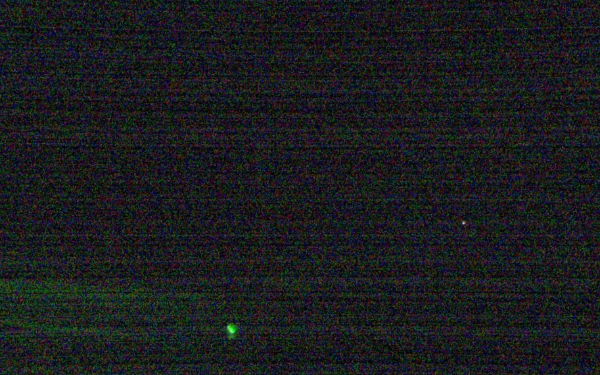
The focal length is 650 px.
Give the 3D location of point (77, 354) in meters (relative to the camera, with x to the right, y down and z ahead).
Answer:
(-1.07, 0.78, 3.09)

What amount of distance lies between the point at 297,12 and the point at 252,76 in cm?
29

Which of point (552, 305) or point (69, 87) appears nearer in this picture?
point (552, 305)

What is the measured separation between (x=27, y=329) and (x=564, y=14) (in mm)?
2841

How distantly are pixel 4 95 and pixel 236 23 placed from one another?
5.18ft

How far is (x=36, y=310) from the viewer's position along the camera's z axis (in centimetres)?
324

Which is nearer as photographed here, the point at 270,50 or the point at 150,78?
the point at 270,50

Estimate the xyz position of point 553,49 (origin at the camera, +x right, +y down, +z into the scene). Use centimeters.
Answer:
(75, -39, 193)

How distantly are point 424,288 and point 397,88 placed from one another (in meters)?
0.67

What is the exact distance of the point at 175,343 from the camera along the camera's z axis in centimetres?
278

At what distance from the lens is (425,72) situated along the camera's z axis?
2.18 m

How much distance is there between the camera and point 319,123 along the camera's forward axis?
2.49 metres

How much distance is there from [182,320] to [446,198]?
4.10 feet

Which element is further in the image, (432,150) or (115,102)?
(115,102)

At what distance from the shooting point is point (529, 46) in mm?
1981

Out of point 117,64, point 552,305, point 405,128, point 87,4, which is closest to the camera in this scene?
point 552,305

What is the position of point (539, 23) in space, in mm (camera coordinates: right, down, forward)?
(757, -495, 2054)

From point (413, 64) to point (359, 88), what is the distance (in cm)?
19

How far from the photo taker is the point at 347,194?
2391 mm

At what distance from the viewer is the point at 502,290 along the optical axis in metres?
2.04

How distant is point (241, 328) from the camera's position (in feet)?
8.45

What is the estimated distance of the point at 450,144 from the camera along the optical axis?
2194 mm

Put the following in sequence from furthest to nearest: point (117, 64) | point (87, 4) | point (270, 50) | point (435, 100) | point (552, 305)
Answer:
point (87, 4)
point (117, 64)
point (270, 50)
point (435, 100)
point (552, 305)
